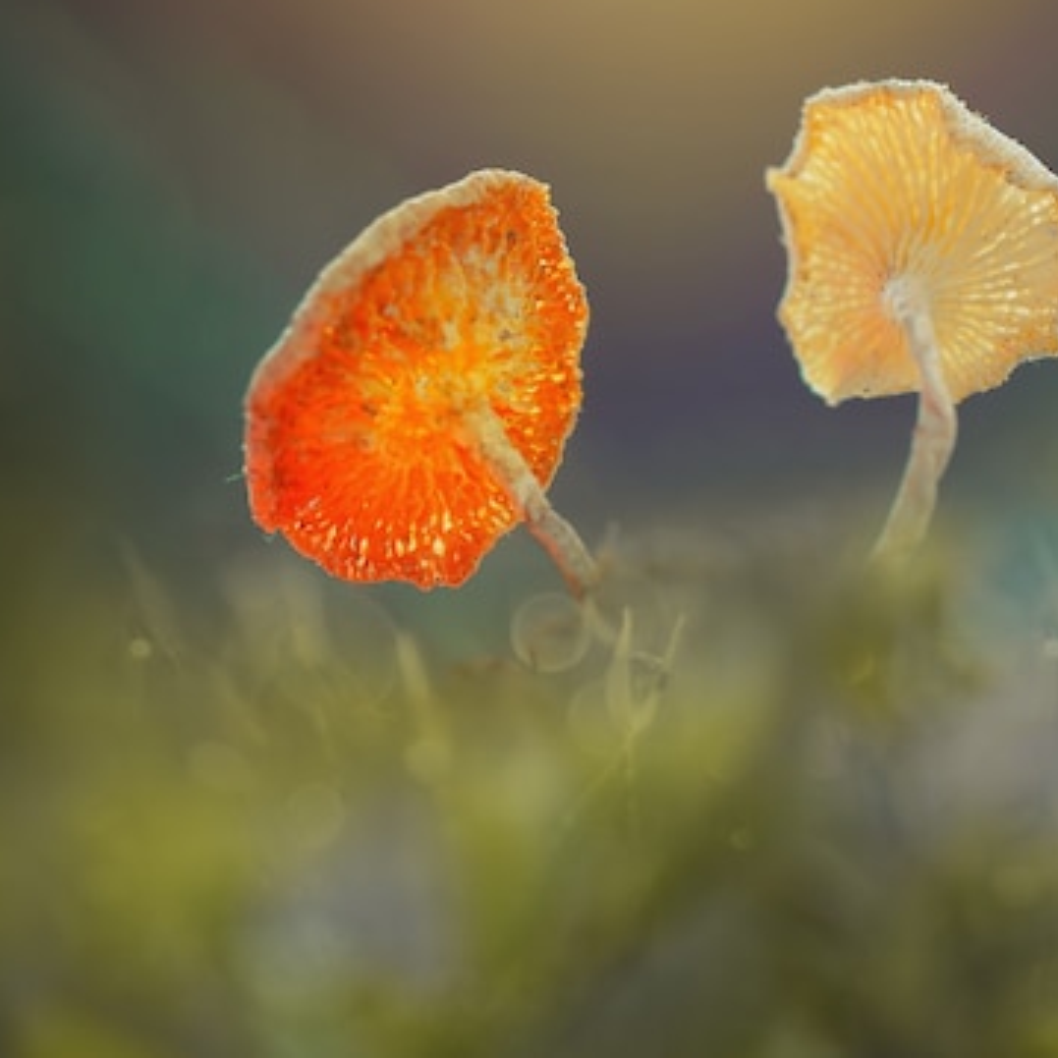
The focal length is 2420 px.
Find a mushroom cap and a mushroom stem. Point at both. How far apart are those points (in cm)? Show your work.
Mushroom cap: pixel (419, 384), depth ≈ 12.1 cm
Mushroom stem: pixel (923, 428), depth ≈ 12.6 cm
Offset in the image plane ≈ 2.6 cm
Depth offset = 12.6 − 12.1 = 0.5 cm
Total distance = √(offset in the image plane² + depth offset²) = √(2.6² + 0.5²) = 2.6 cm
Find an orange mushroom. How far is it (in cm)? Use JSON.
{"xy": [920, 263], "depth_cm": 13.1}
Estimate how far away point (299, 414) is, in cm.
11.6
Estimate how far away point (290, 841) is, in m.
0.105
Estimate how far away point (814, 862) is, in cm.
10.5
